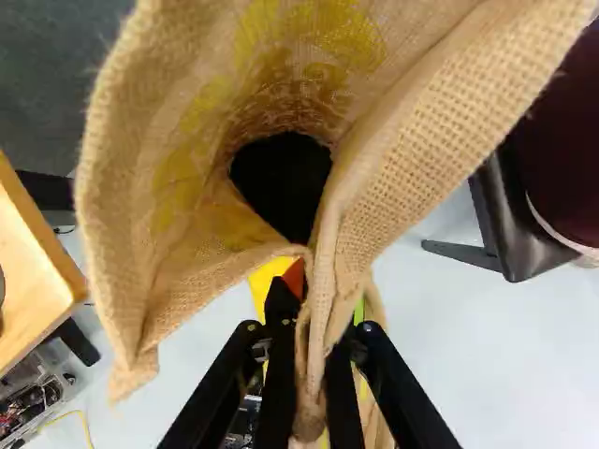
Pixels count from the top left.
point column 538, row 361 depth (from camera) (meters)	0.940
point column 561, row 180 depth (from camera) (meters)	0.347
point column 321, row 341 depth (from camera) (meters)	0.090
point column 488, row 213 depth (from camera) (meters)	0.506
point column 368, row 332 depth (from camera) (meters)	0.120
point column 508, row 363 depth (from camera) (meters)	0.950
